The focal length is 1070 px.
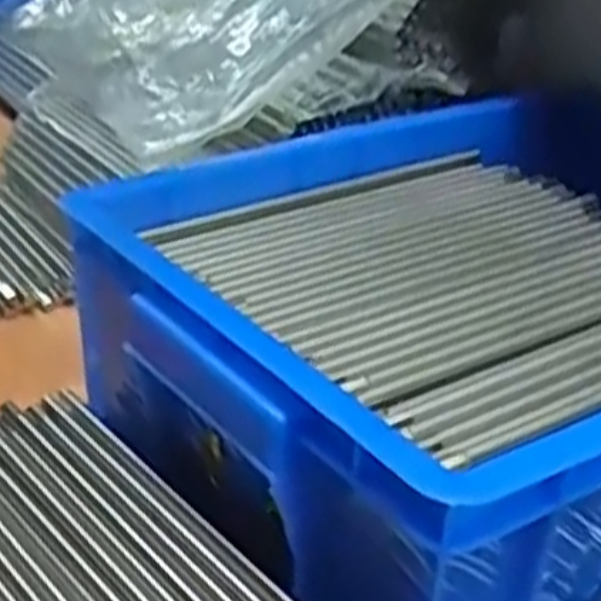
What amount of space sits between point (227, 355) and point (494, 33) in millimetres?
341

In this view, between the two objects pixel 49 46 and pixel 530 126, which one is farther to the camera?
pixel 49 46

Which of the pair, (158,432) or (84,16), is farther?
(84,16)

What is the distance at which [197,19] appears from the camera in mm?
660

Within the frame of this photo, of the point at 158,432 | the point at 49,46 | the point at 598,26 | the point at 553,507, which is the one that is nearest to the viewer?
the point at 553,507

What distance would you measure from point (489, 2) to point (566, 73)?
6.0 centimetres

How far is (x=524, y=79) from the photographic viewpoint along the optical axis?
64.5 cm

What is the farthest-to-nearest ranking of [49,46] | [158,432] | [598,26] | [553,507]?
[49,46], [598,26], [158,432], [553,507]

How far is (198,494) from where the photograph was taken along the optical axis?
467 mm

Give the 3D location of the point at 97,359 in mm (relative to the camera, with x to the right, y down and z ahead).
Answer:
(-102, 30, 532)

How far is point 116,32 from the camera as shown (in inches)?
27.54

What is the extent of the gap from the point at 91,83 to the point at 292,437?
0.363 metres

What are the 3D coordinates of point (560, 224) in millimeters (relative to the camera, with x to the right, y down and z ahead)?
(127, -36, 537)

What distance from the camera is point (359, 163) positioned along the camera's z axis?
1.870ft

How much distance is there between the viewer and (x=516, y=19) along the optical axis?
0.641 meters

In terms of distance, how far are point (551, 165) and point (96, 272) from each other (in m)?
0.304

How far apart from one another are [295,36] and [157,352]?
0.247 meters

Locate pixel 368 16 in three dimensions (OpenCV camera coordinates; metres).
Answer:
(0.037, -0.156, 0.614)

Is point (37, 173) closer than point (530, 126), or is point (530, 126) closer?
point (530, 126)

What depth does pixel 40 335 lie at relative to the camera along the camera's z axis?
63.7 cm

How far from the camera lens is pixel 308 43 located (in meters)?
0.601

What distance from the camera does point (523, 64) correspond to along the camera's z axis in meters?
0.648

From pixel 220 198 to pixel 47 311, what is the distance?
6.69 inches
